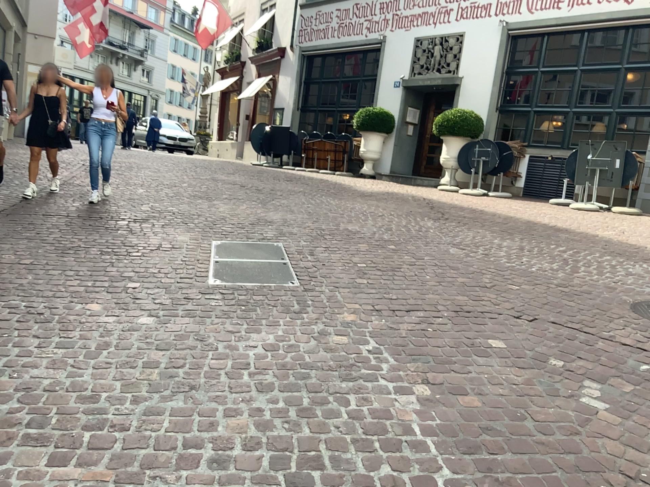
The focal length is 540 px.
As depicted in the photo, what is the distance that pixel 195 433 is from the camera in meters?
2.09

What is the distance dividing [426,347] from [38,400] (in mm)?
1962

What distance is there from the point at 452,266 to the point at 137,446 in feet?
11.4

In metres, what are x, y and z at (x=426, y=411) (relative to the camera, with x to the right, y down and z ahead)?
(0.48, 0.75, 2.41)

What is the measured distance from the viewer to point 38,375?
7.98ft

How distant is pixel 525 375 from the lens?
9.27ft

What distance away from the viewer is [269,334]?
3.06m

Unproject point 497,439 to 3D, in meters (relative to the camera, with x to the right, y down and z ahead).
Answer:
(0.74, 0.81, 2.24)

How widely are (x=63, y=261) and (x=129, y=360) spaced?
1.82 metres

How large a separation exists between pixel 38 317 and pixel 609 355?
3292 mm

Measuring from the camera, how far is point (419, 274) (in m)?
4.55

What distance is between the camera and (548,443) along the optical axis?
2.22 meters

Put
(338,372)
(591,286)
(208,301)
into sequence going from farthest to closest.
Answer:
(591,286) > (208,301) > (338,372)

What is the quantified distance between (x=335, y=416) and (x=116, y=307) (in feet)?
5.45

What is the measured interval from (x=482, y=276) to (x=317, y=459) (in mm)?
3020

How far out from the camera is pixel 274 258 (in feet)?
15.2

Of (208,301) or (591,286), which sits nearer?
(208,301)

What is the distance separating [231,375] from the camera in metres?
2.56

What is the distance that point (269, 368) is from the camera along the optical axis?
105 inches

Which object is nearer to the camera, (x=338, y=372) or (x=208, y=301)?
(x=338, y=372)

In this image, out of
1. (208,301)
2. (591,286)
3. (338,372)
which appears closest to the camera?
(338,372)

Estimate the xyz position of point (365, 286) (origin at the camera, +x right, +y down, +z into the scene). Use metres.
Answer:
(0.35, 0.33, 4.10)
